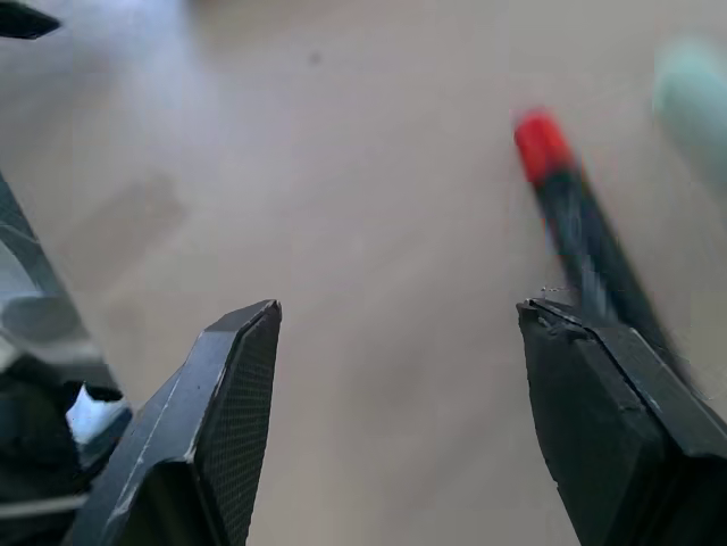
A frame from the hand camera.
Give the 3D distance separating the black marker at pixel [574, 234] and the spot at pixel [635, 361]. I'd say 11.4 centimeters.
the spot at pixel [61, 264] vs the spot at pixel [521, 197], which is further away I think the spot at pixel [61, 264].
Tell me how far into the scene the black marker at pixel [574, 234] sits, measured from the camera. Its depth is about 16.9 centimeters.
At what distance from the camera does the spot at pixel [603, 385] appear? Close to 6.5 centimeters.
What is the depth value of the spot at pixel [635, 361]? Somewhere near 6.7 centimeters.
